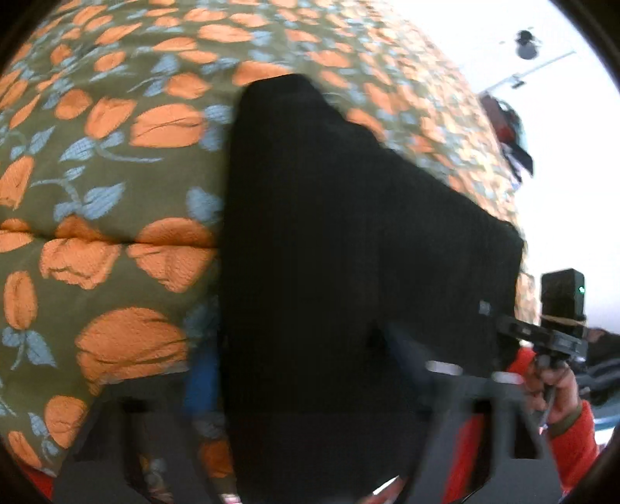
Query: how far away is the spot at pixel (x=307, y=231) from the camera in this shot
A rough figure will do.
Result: around 0.10 m
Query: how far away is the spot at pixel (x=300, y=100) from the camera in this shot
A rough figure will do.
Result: around 0.13 m
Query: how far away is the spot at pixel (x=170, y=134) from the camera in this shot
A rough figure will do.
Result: around 0.11 m
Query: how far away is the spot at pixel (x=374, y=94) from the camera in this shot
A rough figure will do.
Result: around 0.23 m
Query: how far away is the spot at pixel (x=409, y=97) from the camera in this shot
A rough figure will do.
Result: around 0.28 m
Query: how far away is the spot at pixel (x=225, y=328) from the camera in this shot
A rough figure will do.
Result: around 0.09 m
